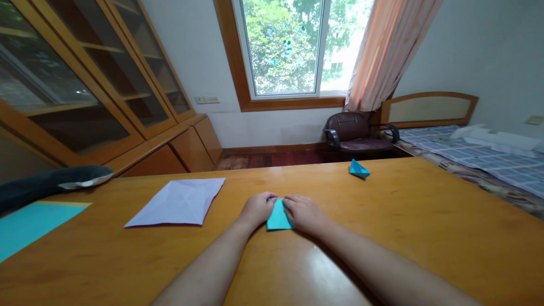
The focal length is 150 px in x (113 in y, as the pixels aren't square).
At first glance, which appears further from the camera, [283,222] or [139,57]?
[139,57]

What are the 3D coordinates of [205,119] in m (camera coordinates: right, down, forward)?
(-0.697, -0.473, 1.606)

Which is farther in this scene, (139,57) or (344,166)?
(139,57)

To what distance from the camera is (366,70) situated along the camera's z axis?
1.313 metres

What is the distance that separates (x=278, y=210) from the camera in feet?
1.333

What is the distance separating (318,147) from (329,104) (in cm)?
70.6

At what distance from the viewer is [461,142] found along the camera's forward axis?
118.2cm

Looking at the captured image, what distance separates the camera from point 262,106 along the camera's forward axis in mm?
1682

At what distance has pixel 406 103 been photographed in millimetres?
1506

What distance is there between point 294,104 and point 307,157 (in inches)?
34.28

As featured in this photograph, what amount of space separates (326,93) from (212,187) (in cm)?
174.4

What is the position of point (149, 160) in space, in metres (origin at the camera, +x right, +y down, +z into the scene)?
(-0.686, 0.059, 0.877)

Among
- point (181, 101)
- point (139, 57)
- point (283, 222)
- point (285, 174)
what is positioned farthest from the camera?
point (181, 101)

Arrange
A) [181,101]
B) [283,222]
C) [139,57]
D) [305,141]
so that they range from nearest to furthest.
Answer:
[283,222] → [139,57] → [181,101] → [305,141]

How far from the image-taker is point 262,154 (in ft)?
6.473

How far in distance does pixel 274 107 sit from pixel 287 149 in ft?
2.354

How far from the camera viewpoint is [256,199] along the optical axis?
0.383 meters

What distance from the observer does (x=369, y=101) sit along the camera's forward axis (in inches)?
57.29

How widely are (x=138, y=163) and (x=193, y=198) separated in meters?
0.547

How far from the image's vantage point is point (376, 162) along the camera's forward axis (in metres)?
0.624

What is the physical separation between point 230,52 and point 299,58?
4.988m

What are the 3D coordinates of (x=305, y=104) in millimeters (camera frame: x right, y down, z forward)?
(390, -744, 1682)
